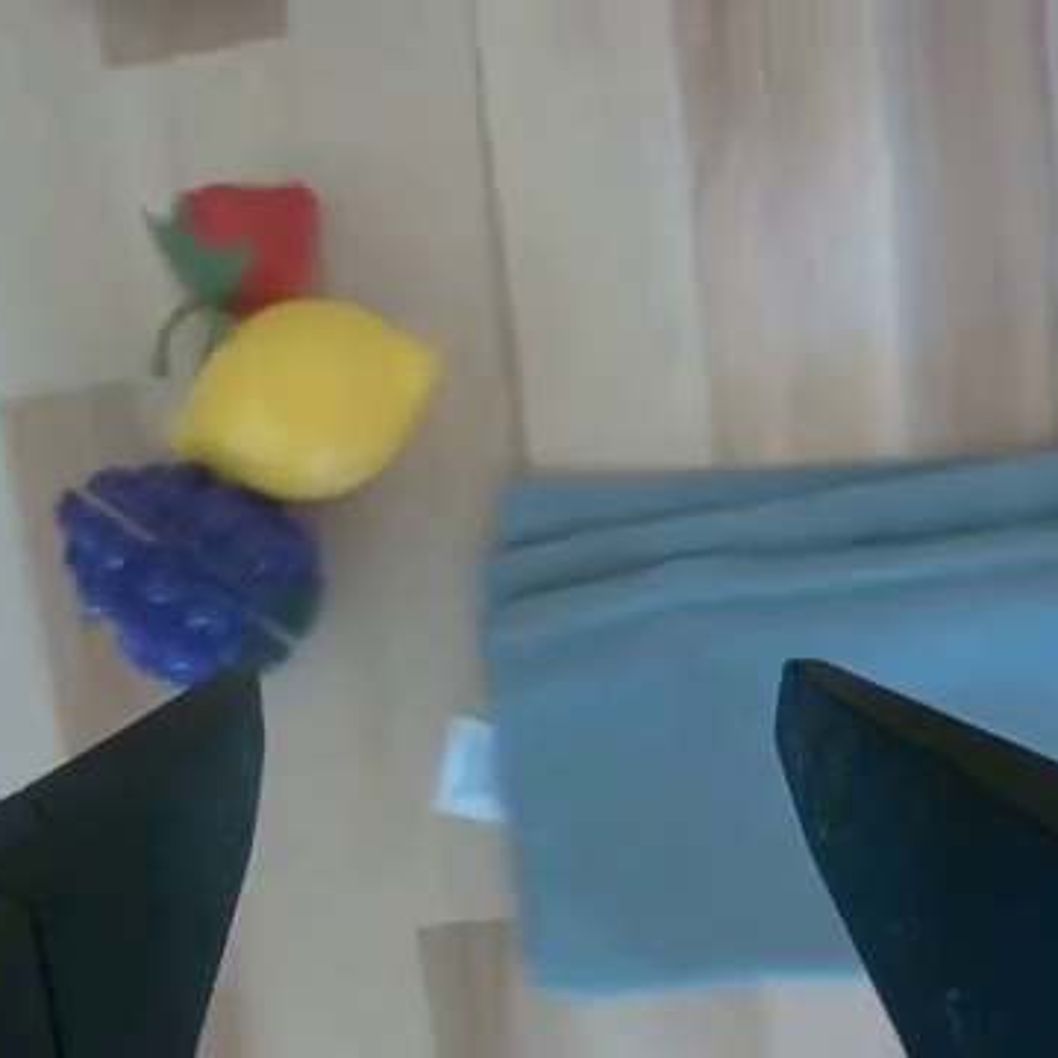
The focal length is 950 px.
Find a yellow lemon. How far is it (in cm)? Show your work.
Pixel: (307, 398)
Opposite edges: (263, 491), (351, 305)
Size in the image = √((351 - 263)² + (491 - 305)²) = 206 px
Real size ≈ 4.4 cm
Distance = focal length · real size / size in the image = 950 · 4.4 / 206 = 20.3 cm
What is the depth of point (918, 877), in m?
0.080
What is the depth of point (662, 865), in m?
0.226
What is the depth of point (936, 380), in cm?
21.7
